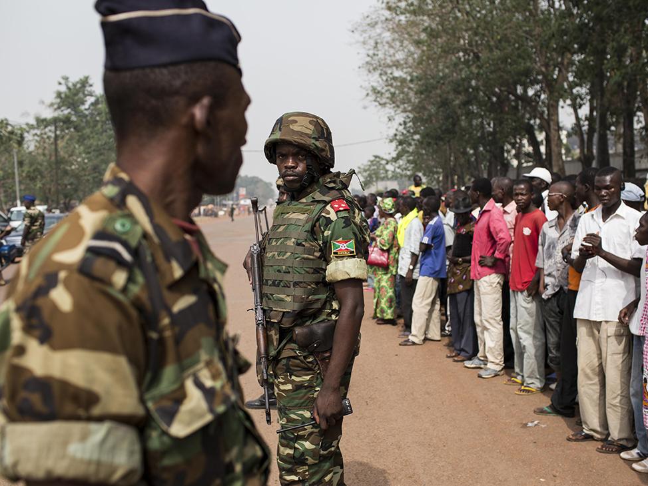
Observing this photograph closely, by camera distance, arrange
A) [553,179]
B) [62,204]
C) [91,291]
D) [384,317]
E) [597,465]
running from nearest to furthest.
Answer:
[91,291] → [597,465] → [553,179] → [384,317] → [62,204]

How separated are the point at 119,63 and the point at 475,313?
6.47 m

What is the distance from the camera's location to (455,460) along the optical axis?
4.69m

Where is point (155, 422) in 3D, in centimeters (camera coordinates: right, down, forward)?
(-30, 32, 121)

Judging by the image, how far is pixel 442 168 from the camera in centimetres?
4106

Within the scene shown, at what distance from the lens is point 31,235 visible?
603 inches

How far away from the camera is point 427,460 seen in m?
4.71

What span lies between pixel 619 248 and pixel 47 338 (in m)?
4.52

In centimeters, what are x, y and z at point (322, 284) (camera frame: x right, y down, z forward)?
(-1, 19, 301)

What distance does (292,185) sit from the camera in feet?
10.2

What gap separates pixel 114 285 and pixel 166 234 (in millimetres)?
180

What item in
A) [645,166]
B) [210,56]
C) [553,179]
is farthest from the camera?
[645,166]

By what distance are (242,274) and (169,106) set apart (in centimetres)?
1539

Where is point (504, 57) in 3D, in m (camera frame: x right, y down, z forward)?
(5.00, -5.14, 18.30)

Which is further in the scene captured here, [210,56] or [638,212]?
[638,212]

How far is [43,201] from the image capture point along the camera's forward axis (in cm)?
5225

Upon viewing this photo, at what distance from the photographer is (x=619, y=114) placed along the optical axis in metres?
17.3

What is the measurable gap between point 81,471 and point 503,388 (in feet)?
19.5

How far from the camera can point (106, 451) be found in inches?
43.4

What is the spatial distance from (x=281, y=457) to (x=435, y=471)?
6.33 feet

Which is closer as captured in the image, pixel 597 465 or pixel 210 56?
pixel 210 56

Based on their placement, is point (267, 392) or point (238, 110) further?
point (267, 392)

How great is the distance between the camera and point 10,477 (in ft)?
3.55
